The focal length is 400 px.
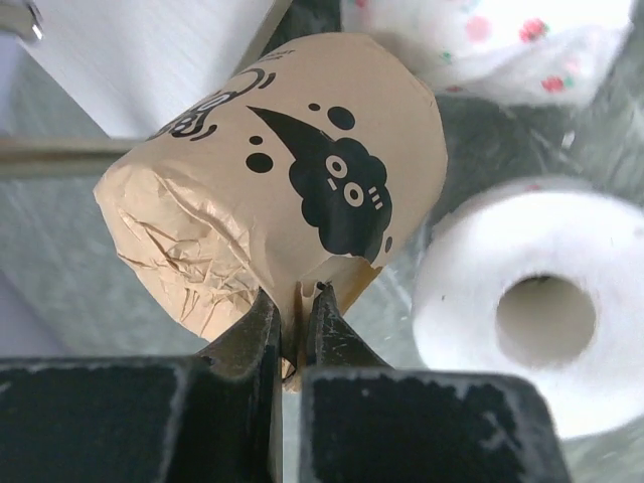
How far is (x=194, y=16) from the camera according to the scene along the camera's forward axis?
0.823ft

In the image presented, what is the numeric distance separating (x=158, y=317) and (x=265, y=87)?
0.34 m

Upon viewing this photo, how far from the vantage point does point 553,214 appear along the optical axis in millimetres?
153

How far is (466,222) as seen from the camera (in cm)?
16.7

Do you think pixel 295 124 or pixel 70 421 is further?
pixel 295 124

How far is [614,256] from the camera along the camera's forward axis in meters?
0.15

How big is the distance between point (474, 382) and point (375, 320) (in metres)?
0.29

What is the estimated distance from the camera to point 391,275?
11.95 inches

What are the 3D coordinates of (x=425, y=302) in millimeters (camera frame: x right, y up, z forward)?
(48, -27, 180)

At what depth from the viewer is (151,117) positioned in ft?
0.92

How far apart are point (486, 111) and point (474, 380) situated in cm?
26.1

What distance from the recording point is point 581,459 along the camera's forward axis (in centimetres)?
3.0

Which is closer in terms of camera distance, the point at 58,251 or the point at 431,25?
the point at 431,25

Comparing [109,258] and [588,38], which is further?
[109,258]

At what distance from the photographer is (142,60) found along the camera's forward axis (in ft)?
0.90

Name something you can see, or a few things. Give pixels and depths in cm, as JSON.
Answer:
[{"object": "printed tan roll", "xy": [292, 171], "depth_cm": 12.0}]

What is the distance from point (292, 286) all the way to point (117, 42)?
10.44 inches

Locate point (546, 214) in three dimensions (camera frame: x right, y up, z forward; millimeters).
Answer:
(89, 12, 154)
